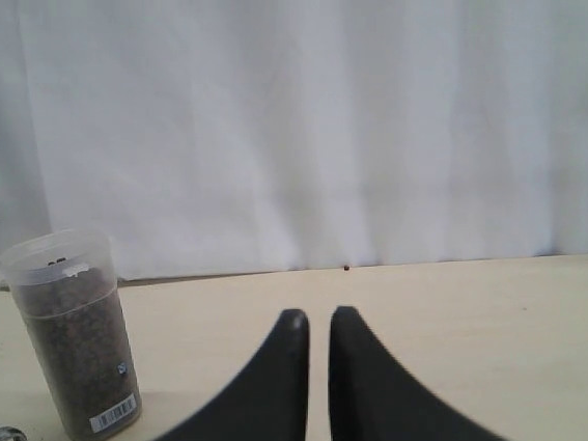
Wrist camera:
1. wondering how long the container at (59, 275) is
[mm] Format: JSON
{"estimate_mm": 179}
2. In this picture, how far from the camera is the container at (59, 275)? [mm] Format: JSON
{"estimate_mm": 385}
